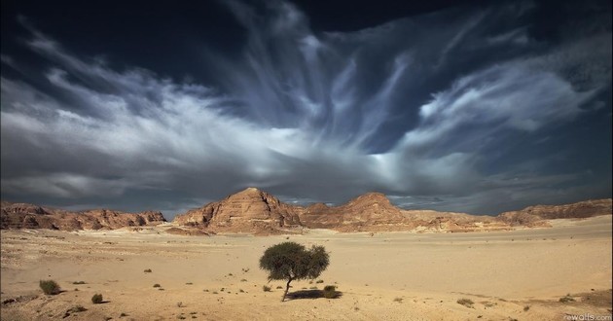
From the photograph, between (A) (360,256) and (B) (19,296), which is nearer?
(B) (19,296)

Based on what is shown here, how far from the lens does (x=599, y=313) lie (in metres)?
19.0

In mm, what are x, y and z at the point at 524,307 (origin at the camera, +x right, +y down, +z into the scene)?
(12346, 8332, 20719)

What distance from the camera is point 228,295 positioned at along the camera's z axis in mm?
26469

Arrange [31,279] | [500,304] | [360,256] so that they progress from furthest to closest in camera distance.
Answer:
[360,256] → [31,279] → [500,304]

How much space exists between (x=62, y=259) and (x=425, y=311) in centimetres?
4301

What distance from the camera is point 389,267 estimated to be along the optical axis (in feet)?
147

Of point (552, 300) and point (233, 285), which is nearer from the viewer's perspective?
point (552, 300)

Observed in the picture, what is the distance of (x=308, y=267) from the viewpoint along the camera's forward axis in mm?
24859

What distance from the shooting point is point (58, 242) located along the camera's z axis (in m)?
65.6

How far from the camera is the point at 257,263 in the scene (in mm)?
51750

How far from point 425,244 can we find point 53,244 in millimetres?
68529

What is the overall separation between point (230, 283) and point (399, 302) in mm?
16833

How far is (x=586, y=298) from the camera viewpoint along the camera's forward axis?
23.1m

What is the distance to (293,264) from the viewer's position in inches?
981

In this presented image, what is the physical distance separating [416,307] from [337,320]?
19.2ft

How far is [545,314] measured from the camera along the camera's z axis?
19.7m

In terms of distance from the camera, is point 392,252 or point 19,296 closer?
point 19,296

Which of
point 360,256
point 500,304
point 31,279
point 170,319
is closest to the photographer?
point 170,319

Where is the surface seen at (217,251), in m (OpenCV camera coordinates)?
(-16.58, 16.94, 68.25)

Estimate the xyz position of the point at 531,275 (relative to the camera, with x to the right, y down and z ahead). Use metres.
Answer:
(20.28, 10.38, 33.00)

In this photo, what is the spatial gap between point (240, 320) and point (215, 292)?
31.8ft

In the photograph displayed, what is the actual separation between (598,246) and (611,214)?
1298 inches
